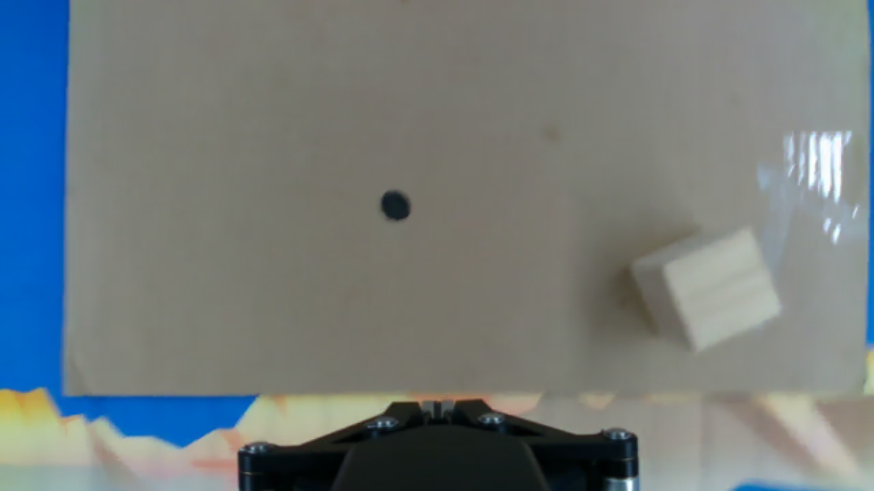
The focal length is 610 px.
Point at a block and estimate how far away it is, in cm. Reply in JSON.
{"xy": [702, 278], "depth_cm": 38.8}
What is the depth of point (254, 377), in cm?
43.9
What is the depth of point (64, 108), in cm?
43.5
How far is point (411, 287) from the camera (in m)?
0.44
